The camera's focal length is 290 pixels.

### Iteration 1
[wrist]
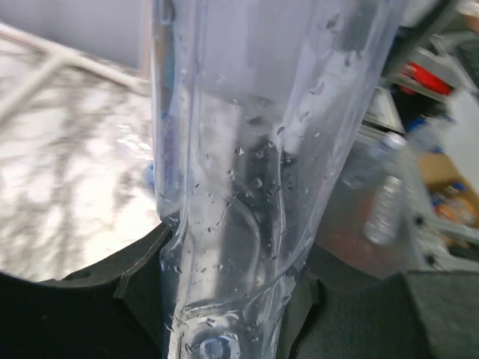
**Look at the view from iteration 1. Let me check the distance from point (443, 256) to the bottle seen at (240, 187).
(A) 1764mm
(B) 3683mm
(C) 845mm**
C


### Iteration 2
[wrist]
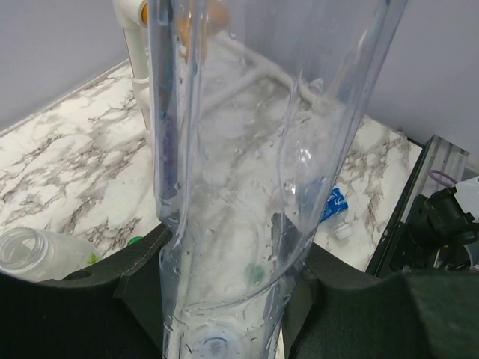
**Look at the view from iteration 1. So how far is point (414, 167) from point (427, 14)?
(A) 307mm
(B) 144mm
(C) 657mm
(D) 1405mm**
C

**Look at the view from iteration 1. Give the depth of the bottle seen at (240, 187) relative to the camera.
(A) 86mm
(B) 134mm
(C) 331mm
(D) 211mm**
A

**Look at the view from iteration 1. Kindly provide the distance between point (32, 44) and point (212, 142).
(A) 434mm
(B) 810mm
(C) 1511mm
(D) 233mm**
B

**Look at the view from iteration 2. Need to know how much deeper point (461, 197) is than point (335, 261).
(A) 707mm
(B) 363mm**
B

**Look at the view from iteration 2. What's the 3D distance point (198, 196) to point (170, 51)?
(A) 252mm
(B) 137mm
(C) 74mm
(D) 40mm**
D

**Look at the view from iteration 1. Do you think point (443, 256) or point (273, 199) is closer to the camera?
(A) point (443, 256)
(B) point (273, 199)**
B

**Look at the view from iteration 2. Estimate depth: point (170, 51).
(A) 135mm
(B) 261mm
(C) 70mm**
C

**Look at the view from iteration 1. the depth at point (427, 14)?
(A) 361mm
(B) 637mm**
A

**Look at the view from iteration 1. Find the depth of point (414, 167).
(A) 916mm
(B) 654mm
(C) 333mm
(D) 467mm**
A

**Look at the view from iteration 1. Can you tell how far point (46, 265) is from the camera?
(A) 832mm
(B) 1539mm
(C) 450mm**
C

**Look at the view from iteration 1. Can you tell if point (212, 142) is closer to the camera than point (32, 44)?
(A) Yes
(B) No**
A

